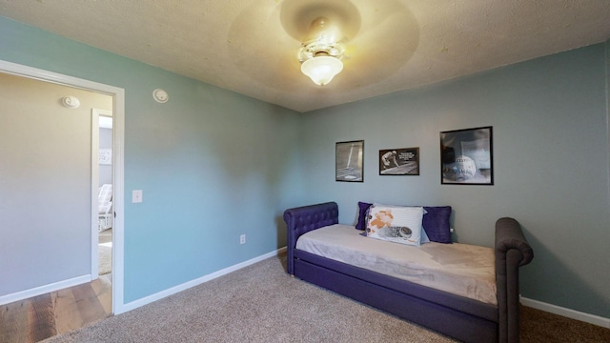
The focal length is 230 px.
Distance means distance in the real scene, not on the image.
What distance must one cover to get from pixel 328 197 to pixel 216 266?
72.6 inches

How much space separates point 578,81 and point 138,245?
424 centimetres

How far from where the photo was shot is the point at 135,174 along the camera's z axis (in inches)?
86.1

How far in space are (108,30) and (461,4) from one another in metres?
2.47

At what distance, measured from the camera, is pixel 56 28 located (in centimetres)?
170

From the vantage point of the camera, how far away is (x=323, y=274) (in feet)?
8.34

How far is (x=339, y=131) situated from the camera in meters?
3.55

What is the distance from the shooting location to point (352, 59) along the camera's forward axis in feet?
7.00

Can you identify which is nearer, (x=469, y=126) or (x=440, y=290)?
(x=440, y=290)

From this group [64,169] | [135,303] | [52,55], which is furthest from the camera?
[64,169]

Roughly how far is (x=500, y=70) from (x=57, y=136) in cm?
484

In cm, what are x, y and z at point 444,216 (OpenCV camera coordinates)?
(154, 50, 253)

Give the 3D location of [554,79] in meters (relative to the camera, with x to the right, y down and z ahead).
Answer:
(2.26, -0.83, 2.08)

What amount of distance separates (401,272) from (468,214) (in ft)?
3.65

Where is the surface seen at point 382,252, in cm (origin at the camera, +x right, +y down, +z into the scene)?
(74, 78, 219)

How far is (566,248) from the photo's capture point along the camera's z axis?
2.03 m

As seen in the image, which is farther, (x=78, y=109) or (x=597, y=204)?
(x=78, y=109)

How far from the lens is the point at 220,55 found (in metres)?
2.08

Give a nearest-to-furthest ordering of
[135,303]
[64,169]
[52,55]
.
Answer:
[52,55] → [135,303] → [64,169]

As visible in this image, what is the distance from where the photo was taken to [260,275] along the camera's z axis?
9.41 feet

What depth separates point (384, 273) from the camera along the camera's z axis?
212 centimetres

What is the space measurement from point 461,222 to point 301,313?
1.95m

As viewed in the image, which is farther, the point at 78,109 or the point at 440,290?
the point at 78,109
